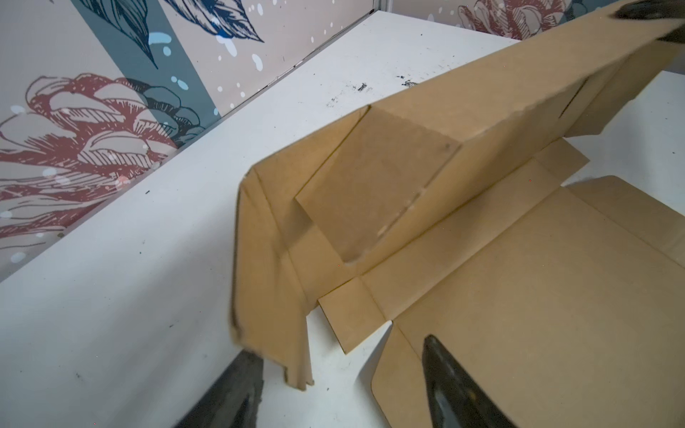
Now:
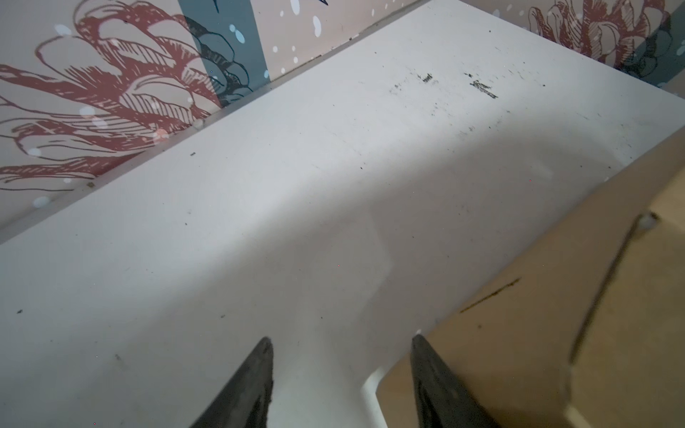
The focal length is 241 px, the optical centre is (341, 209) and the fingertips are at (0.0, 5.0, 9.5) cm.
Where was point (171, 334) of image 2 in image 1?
[127, 346]
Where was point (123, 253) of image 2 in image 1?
[86, 286]
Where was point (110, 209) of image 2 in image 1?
[76, 252]
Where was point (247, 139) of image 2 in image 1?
[196, 171]
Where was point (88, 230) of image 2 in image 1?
[55, 272]
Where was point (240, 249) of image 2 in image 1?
[188, 265]
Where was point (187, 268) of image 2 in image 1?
[141, 289]
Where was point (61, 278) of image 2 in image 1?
[32, 316]
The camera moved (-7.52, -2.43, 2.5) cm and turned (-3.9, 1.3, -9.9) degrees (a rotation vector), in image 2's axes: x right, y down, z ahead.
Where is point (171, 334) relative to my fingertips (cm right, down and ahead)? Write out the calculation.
Match in image 1: (127, 346)
Lens distortion: small
Without the rotation = (127, 346) rotated by (3.9, -1.3, 9.9) degrees = (105, 289)
Disparity in x = 105 - 171 = -66 px
Pixels from centre = 105 - 341 = -236 px
Depth = (focal length * move right - pixels from centre * move ahead) / disparity = (241 * (-7.52) - (-236) * 2.5) / (-66) = (-1812.32 - (-590)) / (-66) = -1222.32 / (-66) = 18.5 cm
Right of the camera ≈ -13.1 cm
Down from the camera ≈ 9.0 cm
Offset = (right, down, depth) - fingertips = (-13.1, 9.0, 18.5) - (0.0, 5.0, 9.5) = (-13.1, 4.0, 9.0) cm
Between the fingers? no
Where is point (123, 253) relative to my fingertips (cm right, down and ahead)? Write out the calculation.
Match in image 1: (86, 286)
Lens distortion: small
Without the rotation = (86, 286) rotated by (3.9, -1.3, 9.9) degrees = (69, 224)
Disparity in x = 69 - 123 = -54 px
Pixels from centre = 69 - 341 = -272 px
Depth = (focal length * move right - pixels from centre * move ahead) / disparity = (241 * (-7.52) - (-272) * 2.5) / (-54) = (-1812.32 - (-680)) / (-54) = -1132.32 / (-54) = 21.0 cm
Right of the camera ≈ -19.0 cm
Down from the camera ≈ 3.6 cm
Offset = (right, down, depth) - fingertips = (-19.0, 3.6, 21.0) - (0.0, 5.0, 9.5) = (-19.0, -1.4, 11.5) cm
Between the fingers? no
